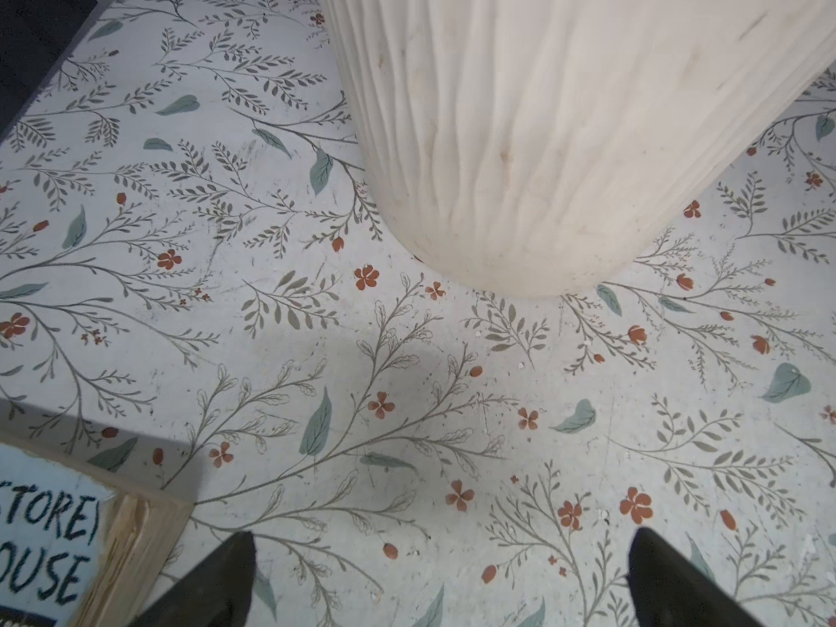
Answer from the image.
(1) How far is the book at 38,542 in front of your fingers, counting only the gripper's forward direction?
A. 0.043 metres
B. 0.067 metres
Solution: A
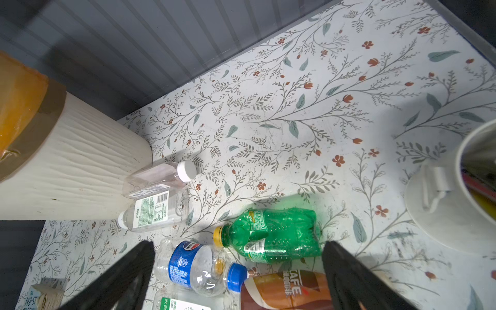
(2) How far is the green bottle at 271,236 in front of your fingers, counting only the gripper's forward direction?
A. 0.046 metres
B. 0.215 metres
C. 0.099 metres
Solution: C
